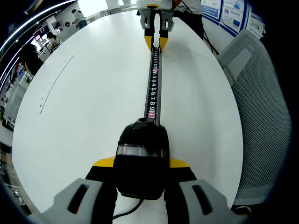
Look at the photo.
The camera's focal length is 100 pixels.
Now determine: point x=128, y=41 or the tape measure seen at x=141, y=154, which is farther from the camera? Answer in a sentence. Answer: Out of point x=128, y=41 and the tape measure seen at x=141, y=154, the one further from the camera is point x=128, y=41.
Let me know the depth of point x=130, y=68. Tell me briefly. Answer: Along the camera's viewing axis, point x=130, y=68 is 218 millimetres out.
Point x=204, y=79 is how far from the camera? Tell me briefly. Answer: The range from the camera to point x=204, y=79 is 195 millimetres.
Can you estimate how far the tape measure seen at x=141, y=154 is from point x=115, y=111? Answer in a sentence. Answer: Between point x=115, y=111 and the tape measure seen at x=141, y=154, the distance is 123 millimetres.
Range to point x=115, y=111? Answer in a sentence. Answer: Seen from the camera, point x=115, y=111 lies at a depth of 174 millimetres.
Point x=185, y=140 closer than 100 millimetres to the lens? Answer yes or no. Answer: No
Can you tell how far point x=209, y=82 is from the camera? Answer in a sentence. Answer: Seen from the camera, point x=209, y=82 lies at a depth of 190 millimetres.
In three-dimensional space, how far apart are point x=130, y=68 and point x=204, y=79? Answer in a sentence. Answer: A straight line from point x=130, y=68 to point x=204, y=79 would be 183 millimetres long.
